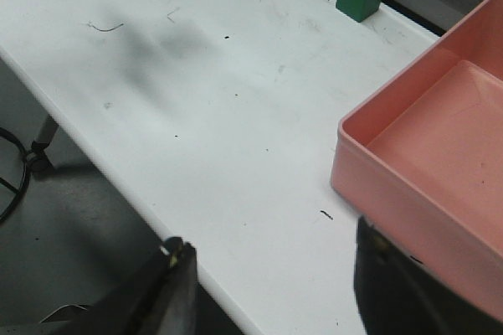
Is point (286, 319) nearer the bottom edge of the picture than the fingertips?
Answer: yes
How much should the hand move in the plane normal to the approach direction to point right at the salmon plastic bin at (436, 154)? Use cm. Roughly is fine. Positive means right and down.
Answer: 20, 11
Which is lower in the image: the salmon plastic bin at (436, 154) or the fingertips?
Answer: the fingertips
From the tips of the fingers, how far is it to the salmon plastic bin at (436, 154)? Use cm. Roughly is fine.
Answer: 43
